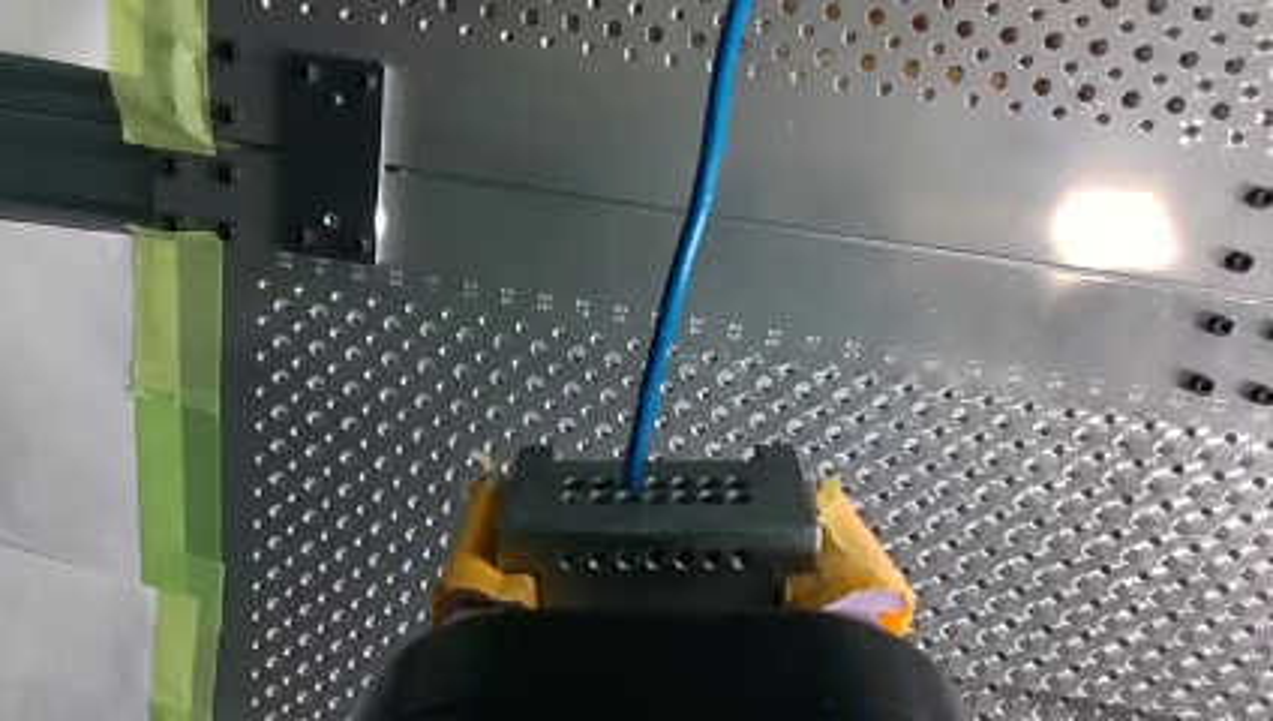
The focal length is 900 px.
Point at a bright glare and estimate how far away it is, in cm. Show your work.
Pixel: (1115, 229)
Edges: (1052, 225), (1175, 232)
Size in pixels = √((1175 − 1052)² + (232 − 225)²) = 123 px
Physical size ≈ 5.6 cm
Depth = focal length × physical size ÷ size in pixels = 900 × 5.6 ÷ 123 = 41.0 cm
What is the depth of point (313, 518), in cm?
52.0
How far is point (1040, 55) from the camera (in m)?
0.412
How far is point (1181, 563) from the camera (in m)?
0.470
